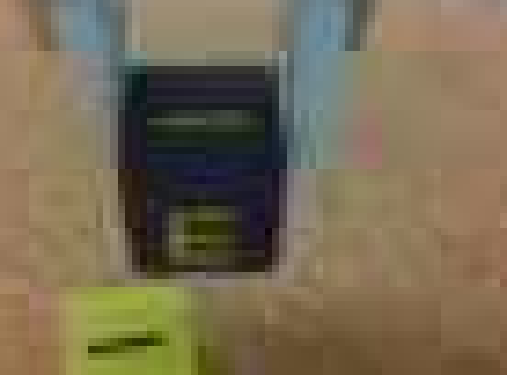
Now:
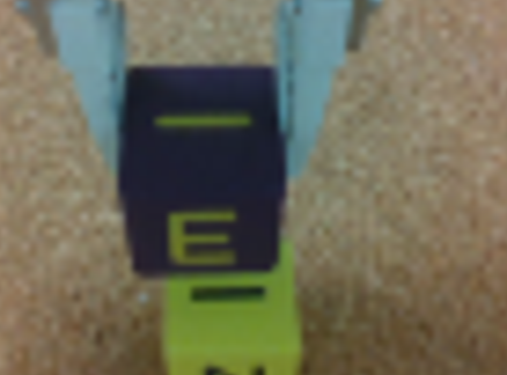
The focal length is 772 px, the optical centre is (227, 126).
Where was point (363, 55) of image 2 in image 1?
hidden
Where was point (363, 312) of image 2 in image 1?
[260, 352]
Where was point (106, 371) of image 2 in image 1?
out of view
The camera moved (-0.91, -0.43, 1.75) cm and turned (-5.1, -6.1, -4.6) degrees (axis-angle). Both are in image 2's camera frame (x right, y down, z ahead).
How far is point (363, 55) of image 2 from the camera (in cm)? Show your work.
Same point in image 1: hidden, so can't triangulate
Depth by eye ≈ 31.0 cm
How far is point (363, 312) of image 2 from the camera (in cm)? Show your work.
Same point in image 1: (260, 352)
Lens distortion: small
Without the rotation = (260, 352) rotated by (5.1, 6.1, 4.6) degrees = (326, 286)
Parallax in x = 326 − 363 = -37 px
Pixels from centre = 326 − 227 = 99 px
Depth = (focal length × move right − pixels from centre × move ahead) ÷ parallax = (772 × (-0.91) − 99 × 1.75) ÷ (-37) = (-702.52 − 173.25) ÷ (-37) = -875.77 ÷ (-37) = 23.7 cm
